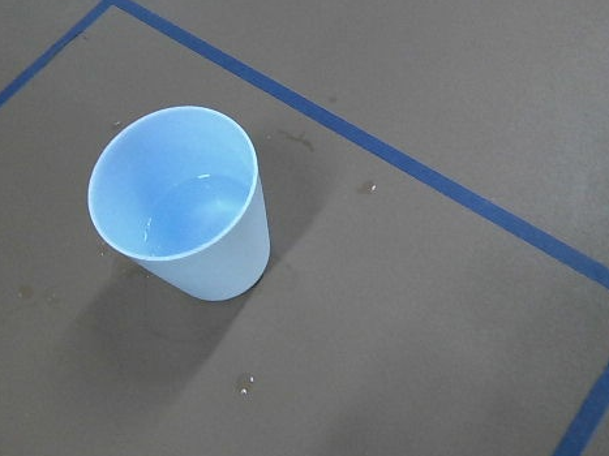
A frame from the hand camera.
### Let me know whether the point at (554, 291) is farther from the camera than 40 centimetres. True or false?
False

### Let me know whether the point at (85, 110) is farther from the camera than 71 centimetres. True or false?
False

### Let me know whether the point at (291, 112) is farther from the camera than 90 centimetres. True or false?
False

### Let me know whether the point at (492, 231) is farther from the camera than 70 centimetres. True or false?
False

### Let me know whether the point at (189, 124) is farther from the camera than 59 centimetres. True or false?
False

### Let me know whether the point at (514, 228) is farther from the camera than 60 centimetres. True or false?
False

